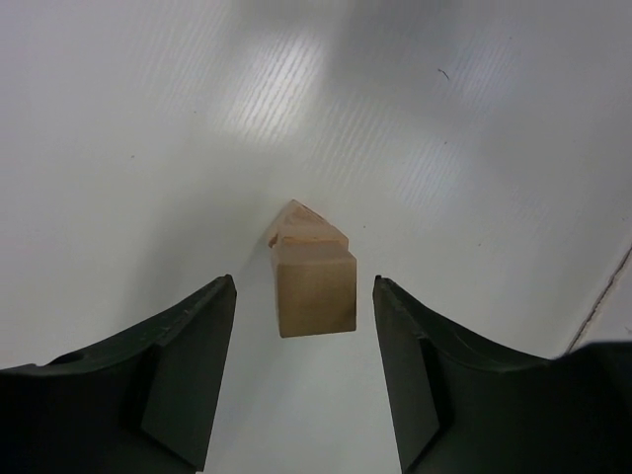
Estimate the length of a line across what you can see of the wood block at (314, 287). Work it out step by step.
Real size ≈ 2.9 cm
Edge pixels: (275, 291), (356, 283)
Size in the image = √((356 − 275)² + (291 − 283)²) = 81 px
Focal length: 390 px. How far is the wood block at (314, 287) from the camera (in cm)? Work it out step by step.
Distance from the camera = focal length × real size / size in the image = 390 × 2.9 / 81 = 14.0 cm
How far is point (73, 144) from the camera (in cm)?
25.0
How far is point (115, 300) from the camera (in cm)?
27.7
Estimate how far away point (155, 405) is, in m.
0.080
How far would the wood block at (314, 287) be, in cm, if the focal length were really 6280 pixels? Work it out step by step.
Distance from the camera = focal length × real size / size in the image = 6280 × 2.9 / 81 = 224.8 cm
